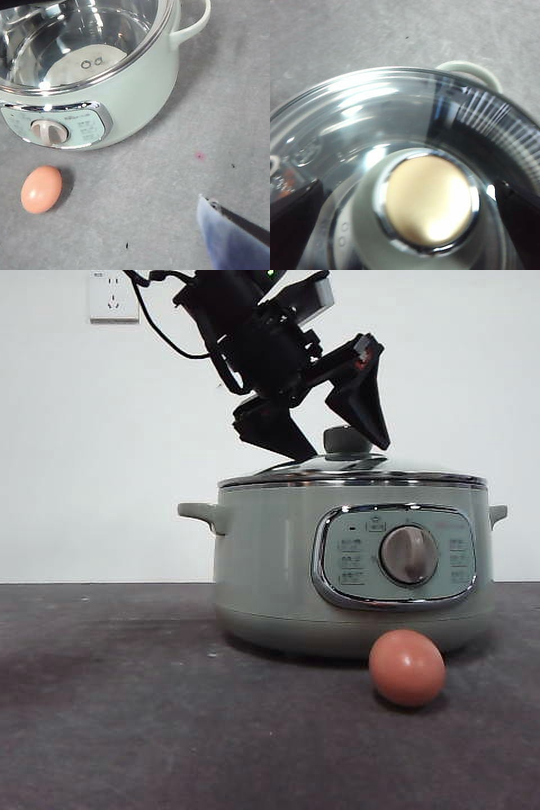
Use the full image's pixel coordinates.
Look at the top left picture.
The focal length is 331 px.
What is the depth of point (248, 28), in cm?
45.8
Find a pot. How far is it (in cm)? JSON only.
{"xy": [145, 106], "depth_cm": 36.4}
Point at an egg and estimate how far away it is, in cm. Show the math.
Pixel: (40, 190)
Edges: (41, 166), (41, 212)
Span in pixels = 212 − 166 = 46 px
Physical span ≈ 5.3 cm
Depth = focal length × physical span / span in pixels = 331 × 5.3 / 46 = 38.1 cm
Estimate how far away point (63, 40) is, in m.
0.476
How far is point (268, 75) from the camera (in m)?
0.416
